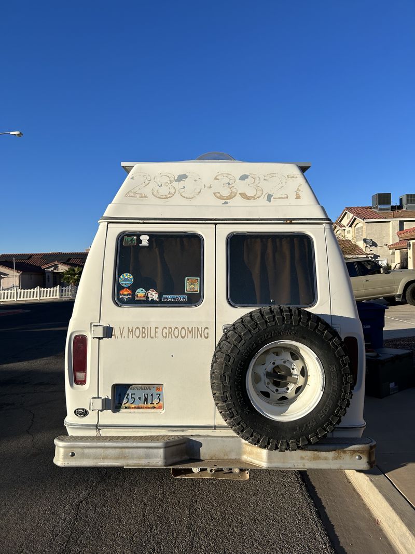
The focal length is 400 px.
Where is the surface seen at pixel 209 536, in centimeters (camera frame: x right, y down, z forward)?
(2, 186, 288)

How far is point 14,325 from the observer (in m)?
16.6

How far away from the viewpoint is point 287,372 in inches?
114

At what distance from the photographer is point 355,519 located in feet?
10.3

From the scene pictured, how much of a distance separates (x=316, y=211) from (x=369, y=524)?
246 centimetres

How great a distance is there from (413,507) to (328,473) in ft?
3.36

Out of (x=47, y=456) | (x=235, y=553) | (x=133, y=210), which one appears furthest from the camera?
(x=47, y=456)

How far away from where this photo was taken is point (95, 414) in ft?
9.91

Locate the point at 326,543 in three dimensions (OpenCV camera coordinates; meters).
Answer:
(0.83, 1.87, 2.81)

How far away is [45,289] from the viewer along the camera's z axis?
38188 millimetres

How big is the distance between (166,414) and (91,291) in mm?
1105

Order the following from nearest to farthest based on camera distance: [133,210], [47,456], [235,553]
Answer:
[235,553]
[133,210]
[47,456]

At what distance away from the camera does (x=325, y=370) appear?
2.71m

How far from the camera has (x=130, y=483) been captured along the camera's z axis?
143 inches

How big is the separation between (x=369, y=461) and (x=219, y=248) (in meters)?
1.88

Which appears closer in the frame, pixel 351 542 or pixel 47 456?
pixel 351 542

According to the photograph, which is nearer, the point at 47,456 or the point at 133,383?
the point at 133,383

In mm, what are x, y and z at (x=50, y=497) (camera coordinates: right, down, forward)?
(-1350, 1897, 3447)

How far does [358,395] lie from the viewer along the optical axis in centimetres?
298

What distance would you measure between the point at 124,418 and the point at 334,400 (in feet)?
5.03

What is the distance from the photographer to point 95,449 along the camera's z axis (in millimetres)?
2846

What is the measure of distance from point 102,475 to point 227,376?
2.02m
